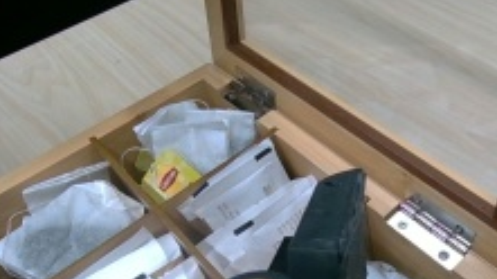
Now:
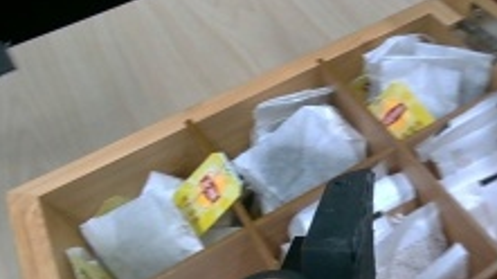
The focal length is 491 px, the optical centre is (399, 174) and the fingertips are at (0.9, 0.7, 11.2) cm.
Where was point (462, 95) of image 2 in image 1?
[231, 152]
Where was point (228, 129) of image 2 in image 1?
out of view
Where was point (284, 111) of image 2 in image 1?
[54, 192]
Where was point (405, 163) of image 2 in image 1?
[168, 224]
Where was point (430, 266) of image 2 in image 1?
out of view
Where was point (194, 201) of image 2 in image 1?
out of view
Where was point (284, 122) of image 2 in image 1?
[48, 204]
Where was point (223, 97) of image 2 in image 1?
out of view
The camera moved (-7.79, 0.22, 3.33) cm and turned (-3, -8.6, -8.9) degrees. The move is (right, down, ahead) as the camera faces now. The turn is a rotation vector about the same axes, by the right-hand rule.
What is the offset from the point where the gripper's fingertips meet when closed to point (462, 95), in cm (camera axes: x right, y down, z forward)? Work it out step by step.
Match in image 1: (231, 152)
Lens distortion: small
With the camera's turn undone = (231, 152) rotated by (3, 8.6, 8.9) degrees = (316, 108)
Parallax in x = 316 - 462 = -146 px
Pixels from centre = 316 - 399 = -83 px
Depth = (focal length * move right - pixels from centre * move ahead) / parallax = (491 * (-7.79) - (-83) * 3.33) / (-146) = (-3824.89 - (-276.39)) / (-146) = -3548.5 / (-146) = 24.3 cm
Right of the camera = (x - centre x) * depth / focal length = (462 - 399) * 24.3 / 491 = 3.1 cm
Down from the camera = (y - centre y) * depth / focal length = (95 - 174) * 24.3 / 491 = -3.9 cm
Offset = (right, down, depth) - fingertips = (3.1, -3.9, 24.3) - (0.9, 0.7, 11.2) = (2.2, -4.6, 13.1) cm
Between the fingers? no
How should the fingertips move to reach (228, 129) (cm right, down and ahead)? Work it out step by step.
Match in image 1: out of view, so can't triangulate
Depth ≈ 23.7 cm
Right of the camera = (x - centre x) * depth / focal length = (228 - 399) * 23.7 / 491 = -8.3 cm
Down from the camera = (y - centre y) * depth / focal length = (129 - 174) * 23.7 / 491 = -2.2 cm
Offset = (right, down, depth) - fingertips = (-8.3, -2.2, 23.7) - (0.9, 0.7, 11.2) = (-9.2, -2.9, 12.5) cm
Between the fingers? no
